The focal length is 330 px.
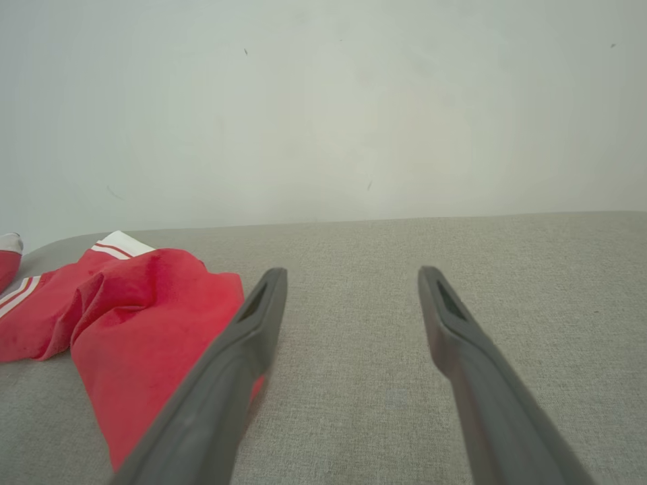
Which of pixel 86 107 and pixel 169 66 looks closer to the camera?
pixel 169 66

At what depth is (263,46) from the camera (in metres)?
0.531

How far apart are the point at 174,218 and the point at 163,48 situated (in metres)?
0.325

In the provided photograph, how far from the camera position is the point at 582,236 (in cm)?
34.5

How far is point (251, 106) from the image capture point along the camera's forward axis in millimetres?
581

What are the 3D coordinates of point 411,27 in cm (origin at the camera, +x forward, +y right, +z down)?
(46.4, 12.8, -31.5)

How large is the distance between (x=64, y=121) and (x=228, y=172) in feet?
1.144

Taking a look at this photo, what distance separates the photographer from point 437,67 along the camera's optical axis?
0.480 m

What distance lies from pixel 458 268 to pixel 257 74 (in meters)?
0.453

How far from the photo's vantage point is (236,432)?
71 millimetres

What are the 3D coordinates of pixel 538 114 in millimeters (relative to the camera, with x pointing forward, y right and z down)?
(471, 333, -199)

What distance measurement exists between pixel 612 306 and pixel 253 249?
37.9cm

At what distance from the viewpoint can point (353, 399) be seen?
0.742 feet

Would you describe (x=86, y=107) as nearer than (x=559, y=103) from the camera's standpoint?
No

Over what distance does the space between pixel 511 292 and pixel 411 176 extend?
0.333 meters

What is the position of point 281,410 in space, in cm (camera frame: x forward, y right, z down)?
(23.0, -2.8, 11.5)

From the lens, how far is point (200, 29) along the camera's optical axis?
0.542 m

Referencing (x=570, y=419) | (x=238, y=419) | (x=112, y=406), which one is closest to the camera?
(x=238, y=419)

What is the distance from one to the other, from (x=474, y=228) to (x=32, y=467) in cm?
45.5

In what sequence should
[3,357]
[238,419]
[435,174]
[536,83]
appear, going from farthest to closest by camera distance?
[435,174]
[536,83]
[3,357]
[238,419]

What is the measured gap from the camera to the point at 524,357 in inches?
8.82

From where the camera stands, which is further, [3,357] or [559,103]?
[559,103]

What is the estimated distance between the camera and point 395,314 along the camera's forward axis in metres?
0.283
